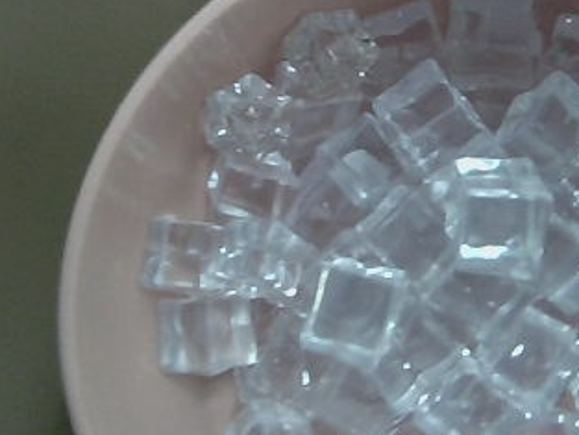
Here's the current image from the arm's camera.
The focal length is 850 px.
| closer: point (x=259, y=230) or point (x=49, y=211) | point (x=259, y=230) |
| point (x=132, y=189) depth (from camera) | 22cm |
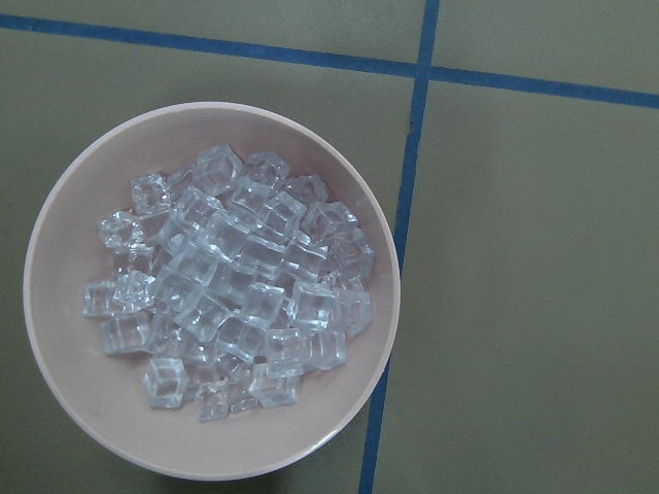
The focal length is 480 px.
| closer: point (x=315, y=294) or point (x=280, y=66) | point (x=315, y=294) |
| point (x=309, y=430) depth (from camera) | 27cm |
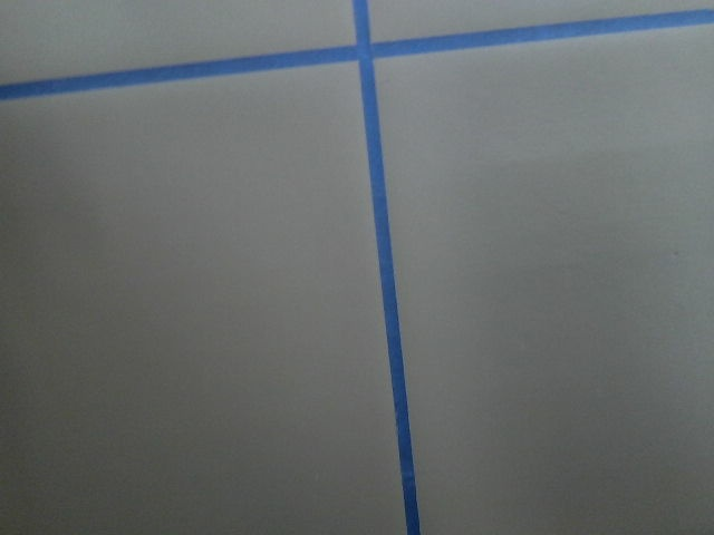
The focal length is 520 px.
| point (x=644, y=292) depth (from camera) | 37cm |
